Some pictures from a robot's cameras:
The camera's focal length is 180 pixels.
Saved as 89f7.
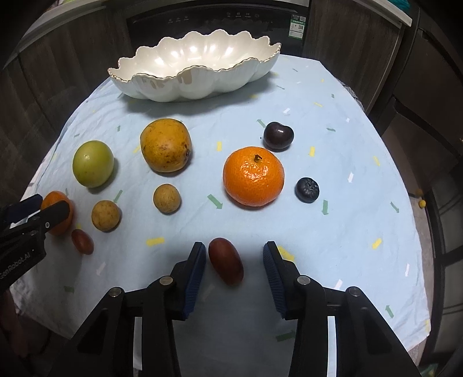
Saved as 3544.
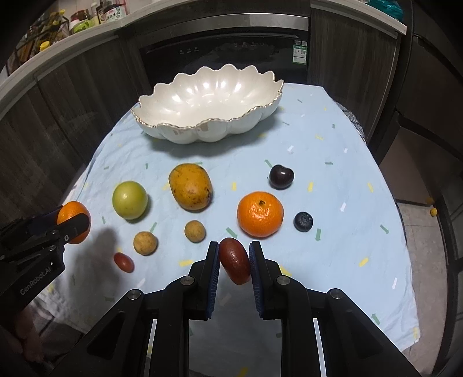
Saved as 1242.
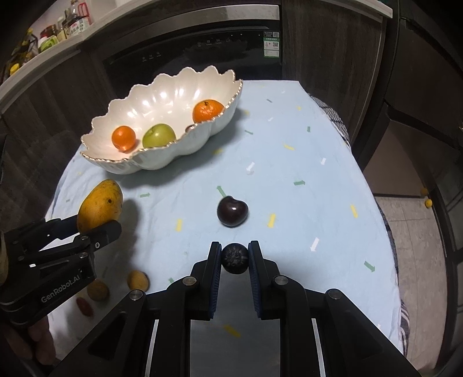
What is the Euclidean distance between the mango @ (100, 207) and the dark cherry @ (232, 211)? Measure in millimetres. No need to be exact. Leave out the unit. 126
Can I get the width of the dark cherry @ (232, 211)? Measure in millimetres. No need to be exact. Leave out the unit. 30
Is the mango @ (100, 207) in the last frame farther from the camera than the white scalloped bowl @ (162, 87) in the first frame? no
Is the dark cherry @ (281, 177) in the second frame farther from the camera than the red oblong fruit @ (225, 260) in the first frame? yes
